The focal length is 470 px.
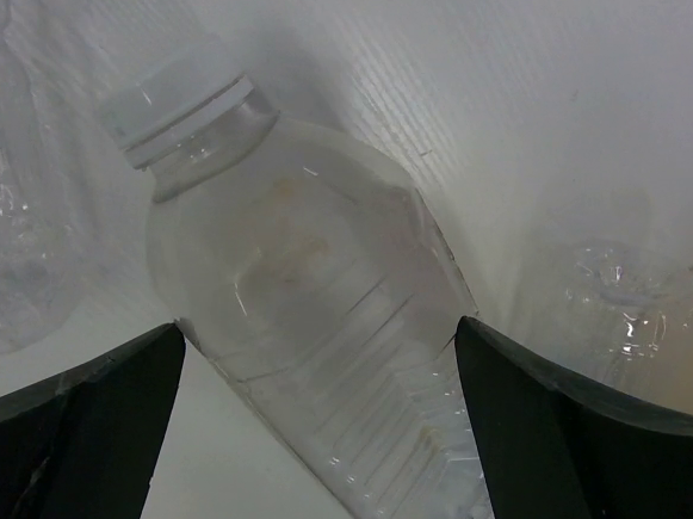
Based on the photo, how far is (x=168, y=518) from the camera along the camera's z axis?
287mm

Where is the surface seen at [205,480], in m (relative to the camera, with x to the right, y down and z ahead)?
(-0.084, 0.131, 0.275)

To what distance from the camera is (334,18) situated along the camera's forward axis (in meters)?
0.170

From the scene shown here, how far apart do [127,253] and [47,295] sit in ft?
0.140

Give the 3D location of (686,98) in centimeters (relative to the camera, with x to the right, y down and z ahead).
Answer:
(14.6, -6.9, 20.5)

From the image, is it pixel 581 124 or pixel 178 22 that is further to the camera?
pixel 581 124

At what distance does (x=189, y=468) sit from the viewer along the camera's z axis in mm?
268

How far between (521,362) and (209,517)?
0.266 metres

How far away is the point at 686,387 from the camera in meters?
0.238

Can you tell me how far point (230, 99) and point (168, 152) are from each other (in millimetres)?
30

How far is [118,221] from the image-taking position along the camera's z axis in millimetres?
193

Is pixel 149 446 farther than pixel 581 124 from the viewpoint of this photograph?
No

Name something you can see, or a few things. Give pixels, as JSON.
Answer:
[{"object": "ribbed bottle", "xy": [308, 311]}]

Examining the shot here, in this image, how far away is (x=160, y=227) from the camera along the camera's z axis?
0.190 meters

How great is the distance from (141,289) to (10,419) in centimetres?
14.4

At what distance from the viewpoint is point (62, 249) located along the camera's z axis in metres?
0.196

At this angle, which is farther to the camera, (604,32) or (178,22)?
(604,32)

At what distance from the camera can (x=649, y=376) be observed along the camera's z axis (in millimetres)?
260
